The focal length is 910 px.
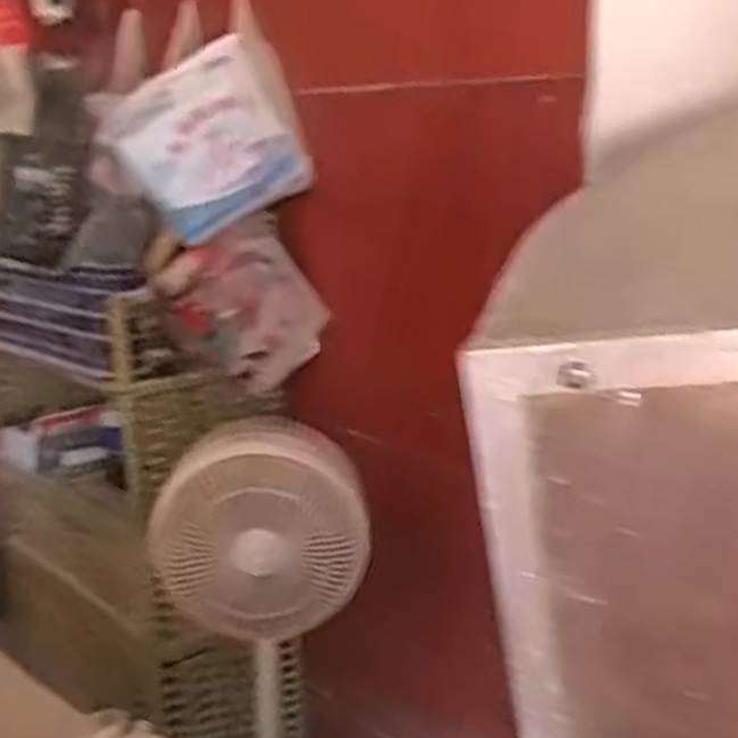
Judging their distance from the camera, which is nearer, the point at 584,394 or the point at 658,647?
the point at 584,394

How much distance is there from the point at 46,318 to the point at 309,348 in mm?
435

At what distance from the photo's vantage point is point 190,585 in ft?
3.549

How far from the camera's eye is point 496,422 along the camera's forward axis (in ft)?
1.475

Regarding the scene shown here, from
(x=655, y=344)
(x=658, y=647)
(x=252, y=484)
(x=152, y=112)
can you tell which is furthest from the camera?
(x=152, y=112)

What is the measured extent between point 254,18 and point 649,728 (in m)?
1.074

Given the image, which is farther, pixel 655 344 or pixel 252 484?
pixel 252 484

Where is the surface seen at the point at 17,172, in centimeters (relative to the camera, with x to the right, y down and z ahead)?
(-54.2, -30.4, 140.9)

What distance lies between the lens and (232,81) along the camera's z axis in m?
1.303

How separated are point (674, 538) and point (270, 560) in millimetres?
694

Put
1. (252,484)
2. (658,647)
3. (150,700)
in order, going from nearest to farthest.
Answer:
1. (658,647)
2. (252,484)
3. (150,700)

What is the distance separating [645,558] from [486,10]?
928mm

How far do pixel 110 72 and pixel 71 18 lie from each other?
0.102 meters

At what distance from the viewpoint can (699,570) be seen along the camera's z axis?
1.509 feet

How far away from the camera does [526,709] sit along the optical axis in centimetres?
51.4

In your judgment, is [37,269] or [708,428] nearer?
[708,428]

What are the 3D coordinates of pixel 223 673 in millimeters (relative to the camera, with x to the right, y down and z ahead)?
(-232, 487, 1477)

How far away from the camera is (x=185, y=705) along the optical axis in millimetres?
1477

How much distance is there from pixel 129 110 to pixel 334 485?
25.17 inches

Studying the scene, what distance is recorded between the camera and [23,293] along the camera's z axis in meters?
1.461

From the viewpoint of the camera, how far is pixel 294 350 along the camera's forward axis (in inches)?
54.47

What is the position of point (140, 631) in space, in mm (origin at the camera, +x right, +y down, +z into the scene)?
(-351, 401, 1414)

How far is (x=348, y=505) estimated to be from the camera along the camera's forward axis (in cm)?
107.1
